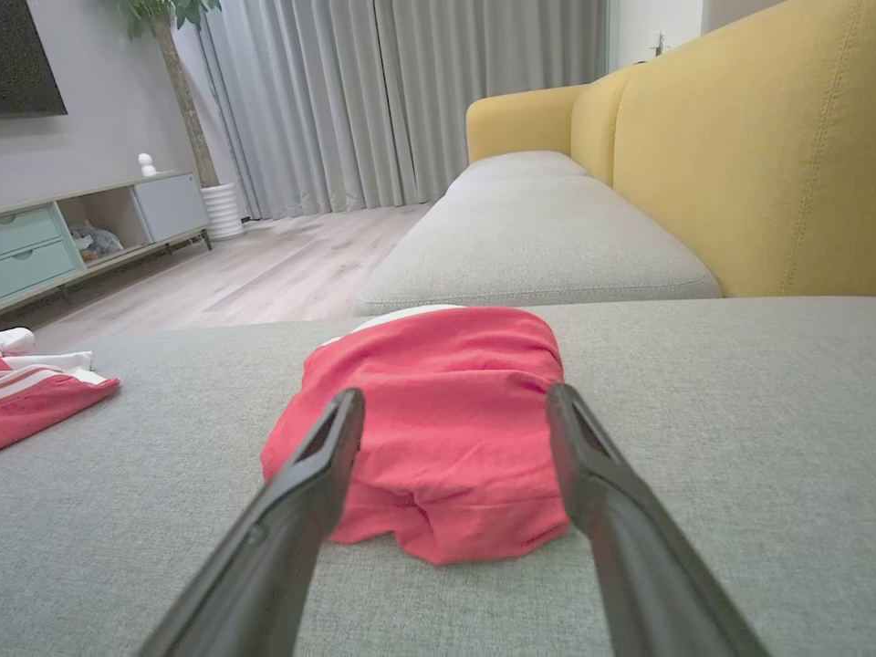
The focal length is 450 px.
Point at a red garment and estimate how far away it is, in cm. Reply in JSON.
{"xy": [453, 370], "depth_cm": 25.3}
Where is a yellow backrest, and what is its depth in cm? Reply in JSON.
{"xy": [823, 130], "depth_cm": 47.7}
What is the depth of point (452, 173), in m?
3.58
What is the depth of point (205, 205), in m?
3.08
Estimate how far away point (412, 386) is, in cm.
23.8
